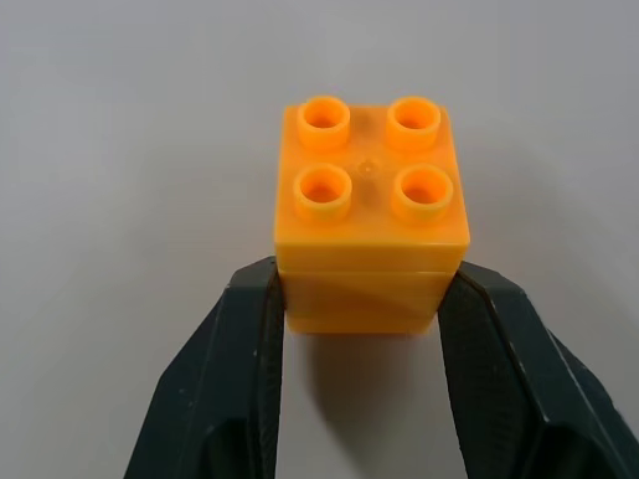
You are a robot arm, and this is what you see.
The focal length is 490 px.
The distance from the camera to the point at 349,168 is 3.4 inches.
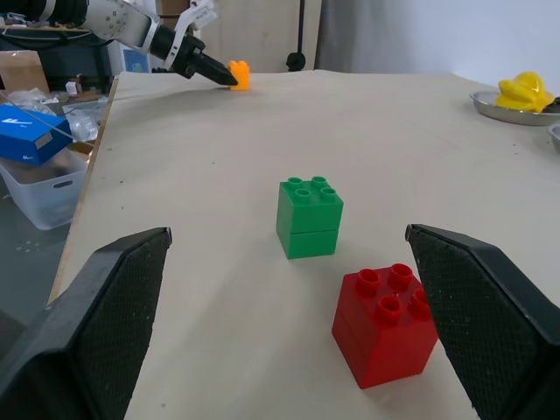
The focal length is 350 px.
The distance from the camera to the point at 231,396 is 5.6 inches.
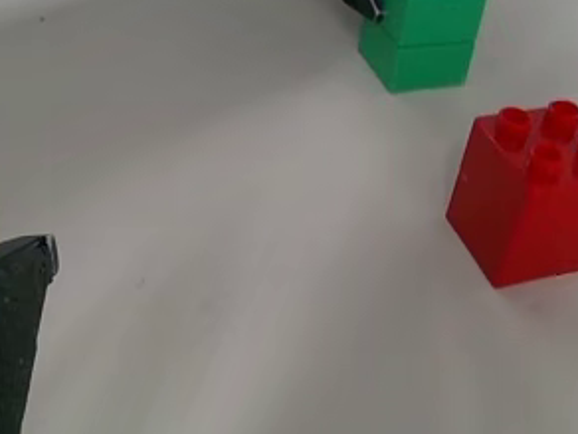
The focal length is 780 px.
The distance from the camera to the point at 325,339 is 7.9 inches.
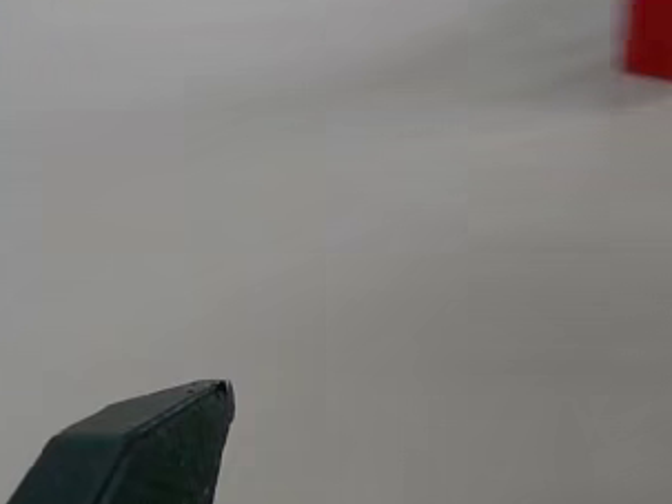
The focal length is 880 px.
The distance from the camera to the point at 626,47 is 13.0 inches.
